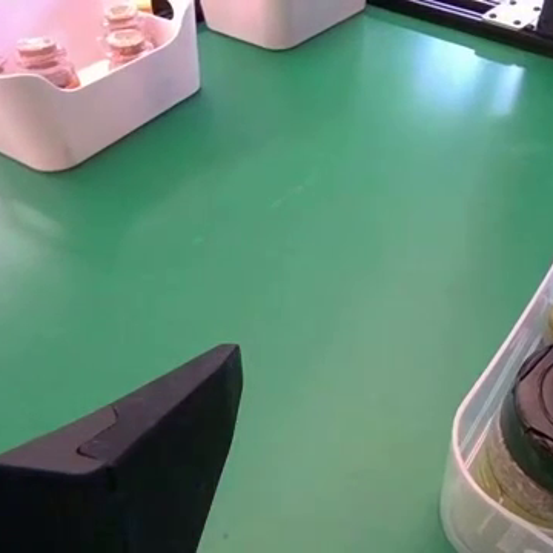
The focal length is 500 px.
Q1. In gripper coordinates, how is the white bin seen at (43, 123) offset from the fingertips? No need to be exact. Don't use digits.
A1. left by twenty-three centimetres, up by four centimetres, forward by twenty-eight centimetres

